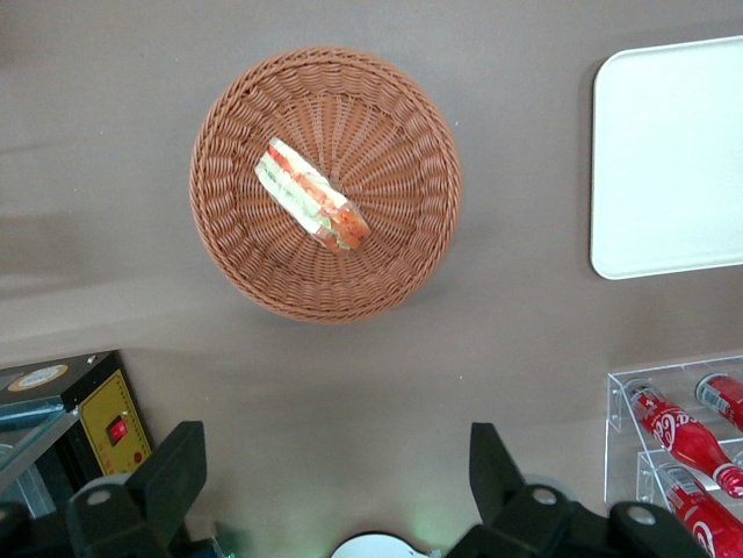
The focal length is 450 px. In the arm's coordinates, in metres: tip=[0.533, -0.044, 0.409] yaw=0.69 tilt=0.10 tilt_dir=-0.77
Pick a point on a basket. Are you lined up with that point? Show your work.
Basket: pixel (395, 257)
Where the gripper would land: (359, 240)
Offset right in the picture ≈ 0.044 m
Offset up in the picture ≈ -0.019 m
Picture right, in the arm's axes = (cos(yaw), sin(yaw)) = (cos(0.69), sin(0.69)) = (0.771, 0.637)
Picture up, in the arm's axes = (-sin(yaw), cos(yaw)) = (-0.637, 0.771)
Move = offset right · picture right + offset up · picture up = 0.044 · (0.771, 0.637) + (-0.019) · (-0.637, 0.771) = (0.046, 0.013) m
Goal = tip + move = (0.533, -0.044) + (0.046, 0.013) = (0.579, -0.031) m
Length of the move = √(0.046² + 0.013²) = 0.048 m
Lined up (within 0.02 m)? 0.048 ≥ 0.02, so no
